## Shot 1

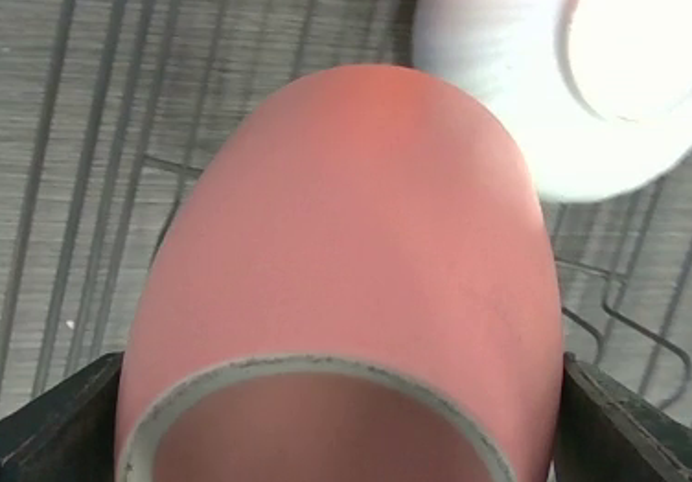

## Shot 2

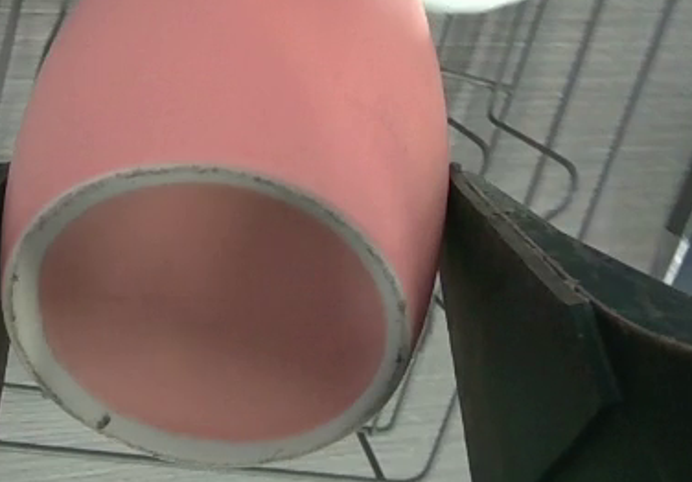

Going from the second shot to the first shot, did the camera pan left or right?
left
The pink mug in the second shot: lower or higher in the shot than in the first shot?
higher
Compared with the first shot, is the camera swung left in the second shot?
no
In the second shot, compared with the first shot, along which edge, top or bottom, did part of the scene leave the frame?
top
